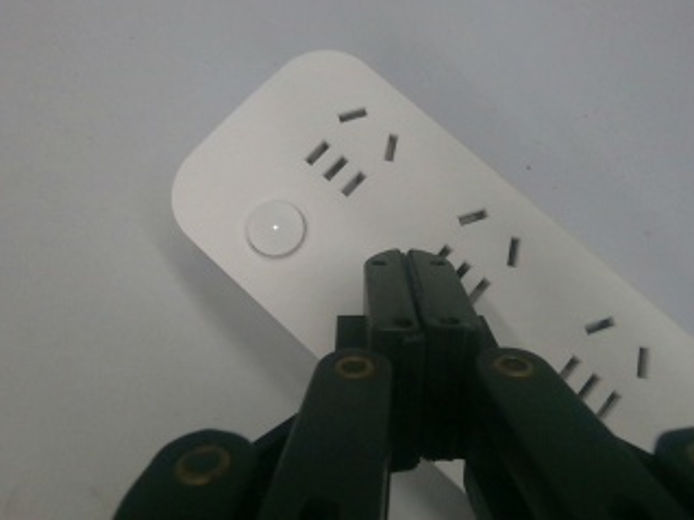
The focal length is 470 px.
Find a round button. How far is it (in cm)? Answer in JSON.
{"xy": [277, 220], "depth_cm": 11.8}
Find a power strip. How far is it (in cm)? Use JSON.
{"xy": [327, 179], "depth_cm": 12.2}
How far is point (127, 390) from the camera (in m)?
0.14
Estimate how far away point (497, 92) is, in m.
0.17
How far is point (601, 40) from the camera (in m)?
0.17
